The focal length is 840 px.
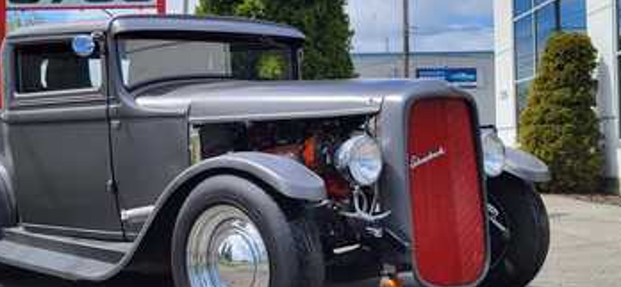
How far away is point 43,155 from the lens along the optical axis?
16.7ft

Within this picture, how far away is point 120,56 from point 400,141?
1.82 m

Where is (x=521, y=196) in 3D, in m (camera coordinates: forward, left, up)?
(4.87, -1.18, -0.30)

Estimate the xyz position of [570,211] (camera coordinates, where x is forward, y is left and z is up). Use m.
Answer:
(9.97, -2.96, -0.77)

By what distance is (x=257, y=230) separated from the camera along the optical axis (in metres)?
3.64

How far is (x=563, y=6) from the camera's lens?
1408cm

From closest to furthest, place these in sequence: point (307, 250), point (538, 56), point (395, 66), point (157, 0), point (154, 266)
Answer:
point (307, 250) → point (154, 266) → point (157, 0) → point (538, 56) → point (395, 66)

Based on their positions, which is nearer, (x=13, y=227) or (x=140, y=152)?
(x=140, y=152)

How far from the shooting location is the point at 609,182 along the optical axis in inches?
476

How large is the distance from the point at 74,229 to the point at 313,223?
194cm

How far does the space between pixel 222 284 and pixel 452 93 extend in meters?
1.42

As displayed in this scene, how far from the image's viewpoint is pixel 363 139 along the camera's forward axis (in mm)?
3780

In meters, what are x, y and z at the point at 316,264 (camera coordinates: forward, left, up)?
(3.52, -0.02, -0.50)

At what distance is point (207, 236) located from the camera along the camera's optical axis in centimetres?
389

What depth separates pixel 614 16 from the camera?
1190 centimetres

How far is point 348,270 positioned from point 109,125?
1669 millimetres

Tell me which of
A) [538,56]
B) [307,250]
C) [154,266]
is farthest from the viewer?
[538,56]

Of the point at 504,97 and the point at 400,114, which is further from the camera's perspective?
the point at 504,97

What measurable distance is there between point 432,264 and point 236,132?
3.91 feet

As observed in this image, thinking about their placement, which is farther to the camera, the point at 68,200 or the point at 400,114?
the point at 68,200

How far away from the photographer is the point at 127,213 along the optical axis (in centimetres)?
465

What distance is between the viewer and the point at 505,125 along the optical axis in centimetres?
1684

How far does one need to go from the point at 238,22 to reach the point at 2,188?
6.32 ft
